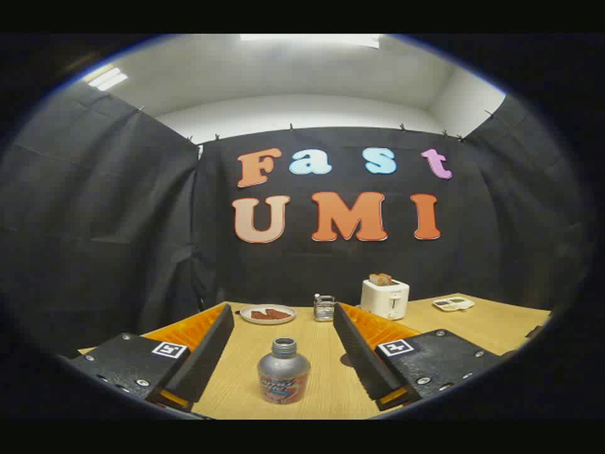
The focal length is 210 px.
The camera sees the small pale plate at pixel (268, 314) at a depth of 70 centimetres.
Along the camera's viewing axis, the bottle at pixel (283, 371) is 20 centimetres out.
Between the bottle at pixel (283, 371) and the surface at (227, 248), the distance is 92 centimetres.
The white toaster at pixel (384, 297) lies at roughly 56 centimetres from the camera.
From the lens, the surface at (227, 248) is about 103 centimetres away.
